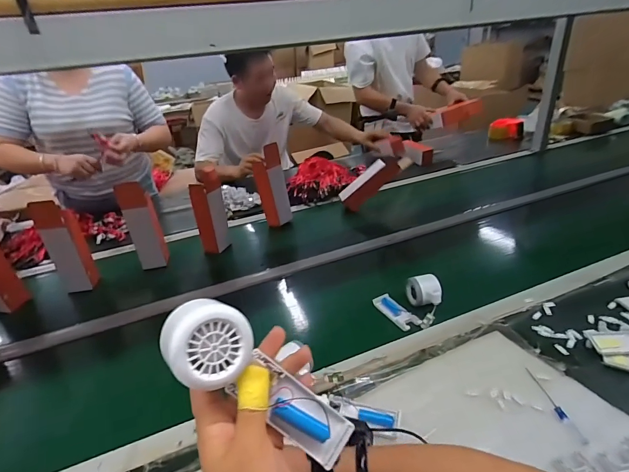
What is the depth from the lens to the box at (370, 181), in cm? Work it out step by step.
Opposite edges: (344, 205), (396, 158)
Actual span across the line of sight ≈ 22.6 cm
Span in the image = √((396 − 344)² + (205 − 158)²) = 70 px
Focal length ≈ 360 px
Distance from the camera = focal length × actual span ÷ span in the image = 360 × 22.6 ÷ 70 = 116.2 cm
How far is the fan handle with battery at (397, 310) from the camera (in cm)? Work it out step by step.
Opposite edges: (382, 294), (418, 325)
Actual span across the line of sight ≈ 9.4 cm
Span in the image = √((418 − 382)² + (325 − 294)²) = 48 px
Distance from the camera = focal length × actual span ÷ span in the image = 360 × 9.4 ÷ 48 = 70.5 cm
